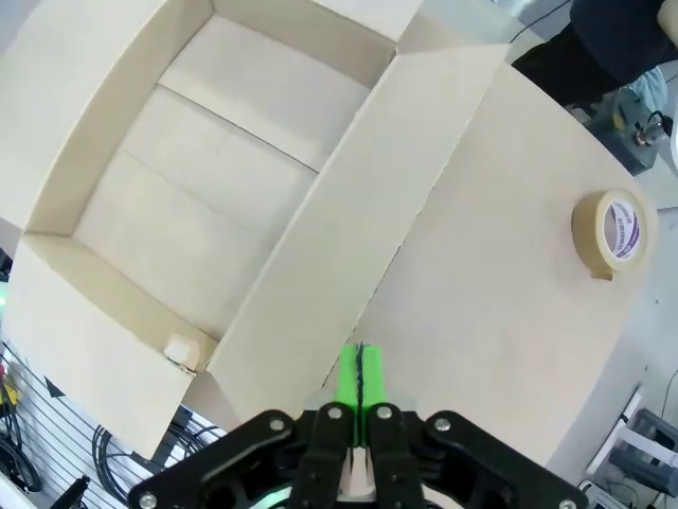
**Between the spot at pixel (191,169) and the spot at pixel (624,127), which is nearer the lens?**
the spot at pixel (191,169)

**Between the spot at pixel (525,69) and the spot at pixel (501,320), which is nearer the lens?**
the spot at pixel (501,320)

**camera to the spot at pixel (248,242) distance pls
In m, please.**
0.412 m

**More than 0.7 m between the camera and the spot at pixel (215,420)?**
no

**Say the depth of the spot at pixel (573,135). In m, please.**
0.439 m

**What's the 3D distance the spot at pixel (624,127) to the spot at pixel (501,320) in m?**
1.080 m

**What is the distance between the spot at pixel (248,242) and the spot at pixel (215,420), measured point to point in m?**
0.217 m

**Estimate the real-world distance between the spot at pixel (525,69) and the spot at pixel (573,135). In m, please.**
0.707 m

